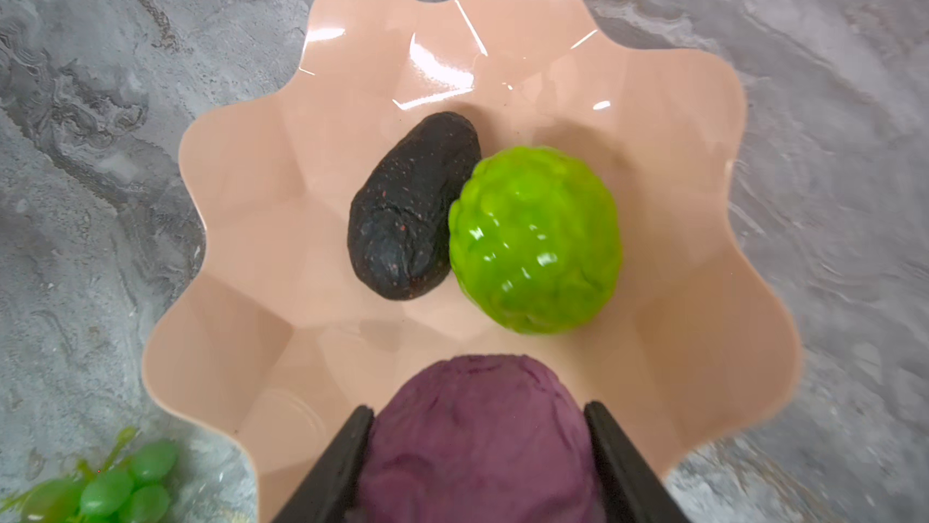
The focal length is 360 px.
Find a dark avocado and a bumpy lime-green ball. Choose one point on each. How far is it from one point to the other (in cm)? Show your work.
Dark avocado: at (411, 214), depth ≈ 16.2 cm
Bumpy lime-green ball: at (535, 241), depth ≈ 13.2 cm
Offset in the image plane ≈ 5.1 cm
Depth offset = 16.2 - 13.2 = 3.0 cm
Distance = sqrt(offset in the image plane^2 + depth offset^2) = sqrt(5.1^2 + 3.0^2) = 5.9 cm
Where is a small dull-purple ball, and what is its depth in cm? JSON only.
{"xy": [478, 460], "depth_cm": 6.8}
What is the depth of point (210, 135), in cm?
17.5
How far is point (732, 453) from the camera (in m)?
0.17
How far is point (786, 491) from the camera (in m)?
0.16
